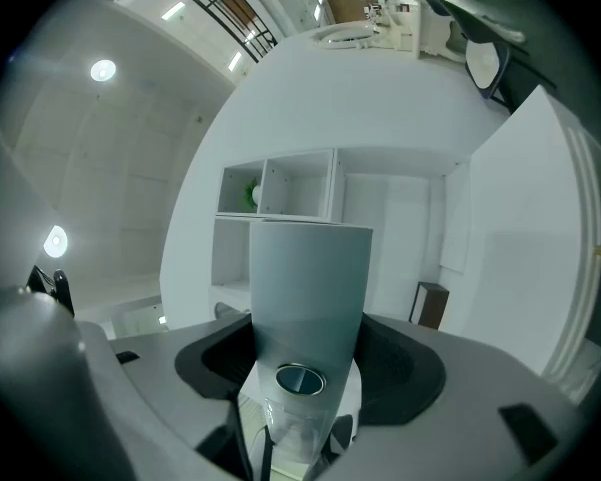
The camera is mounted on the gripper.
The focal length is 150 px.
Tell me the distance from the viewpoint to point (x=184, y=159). Roughly 337.1 cm.
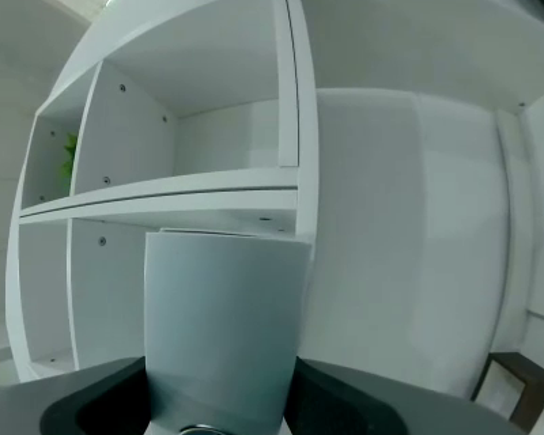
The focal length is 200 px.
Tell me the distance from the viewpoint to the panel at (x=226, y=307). Roughly 6.6 cm.
